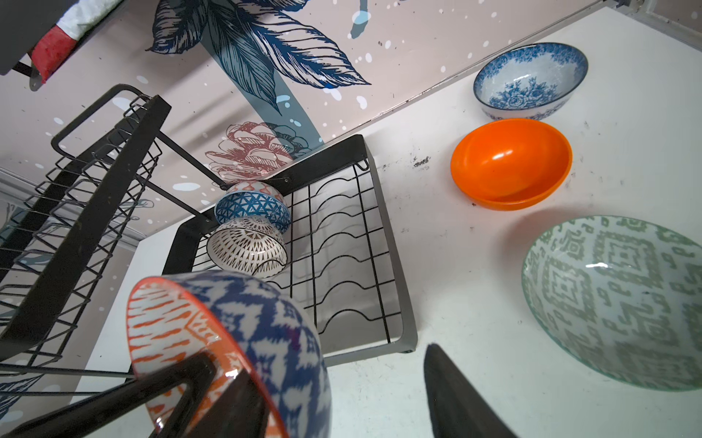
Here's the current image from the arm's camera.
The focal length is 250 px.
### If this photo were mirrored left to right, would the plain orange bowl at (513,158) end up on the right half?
No.

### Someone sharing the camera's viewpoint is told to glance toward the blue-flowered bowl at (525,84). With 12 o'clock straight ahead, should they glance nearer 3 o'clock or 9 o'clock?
3 o'clock.

